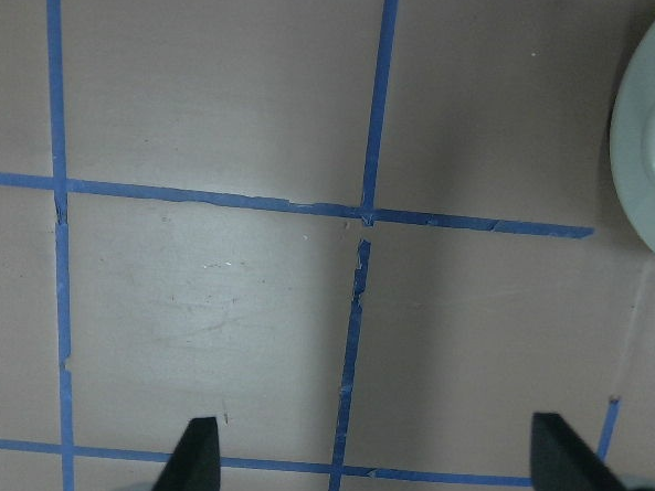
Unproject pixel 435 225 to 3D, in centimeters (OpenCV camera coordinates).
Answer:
(8.5, -1.6, 40.3)

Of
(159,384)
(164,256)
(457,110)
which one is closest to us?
(457,110)

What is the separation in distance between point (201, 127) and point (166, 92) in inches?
1.38

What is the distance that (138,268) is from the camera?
1.344 ft

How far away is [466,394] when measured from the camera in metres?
0.444

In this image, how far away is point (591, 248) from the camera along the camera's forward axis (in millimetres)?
411

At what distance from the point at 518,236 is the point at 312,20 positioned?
0.228 meters

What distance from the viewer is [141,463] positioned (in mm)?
458

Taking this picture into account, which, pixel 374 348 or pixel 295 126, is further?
pixel 374 348

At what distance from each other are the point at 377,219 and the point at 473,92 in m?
0.118

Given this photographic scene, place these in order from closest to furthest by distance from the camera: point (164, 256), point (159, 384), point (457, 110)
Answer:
point (457, 110)
point (164, 256)
point (159, 384)

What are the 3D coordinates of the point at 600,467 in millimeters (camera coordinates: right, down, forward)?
(61, 49, 113)

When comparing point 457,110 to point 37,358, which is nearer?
point 457,110

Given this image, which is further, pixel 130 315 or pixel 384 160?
pixel 130 315

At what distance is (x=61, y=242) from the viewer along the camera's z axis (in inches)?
15.89

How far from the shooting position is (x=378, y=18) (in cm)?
36.4

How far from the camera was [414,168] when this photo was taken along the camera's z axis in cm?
39.2

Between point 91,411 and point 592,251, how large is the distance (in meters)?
0.441

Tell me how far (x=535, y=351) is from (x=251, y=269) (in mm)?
249

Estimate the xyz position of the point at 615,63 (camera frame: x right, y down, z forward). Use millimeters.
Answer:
(212, -134, 374)

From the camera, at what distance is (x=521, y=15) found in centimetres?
36.5

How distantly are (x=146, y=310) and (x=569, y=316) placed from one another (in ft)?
1.147

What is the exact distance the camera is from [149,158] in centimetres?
38.7
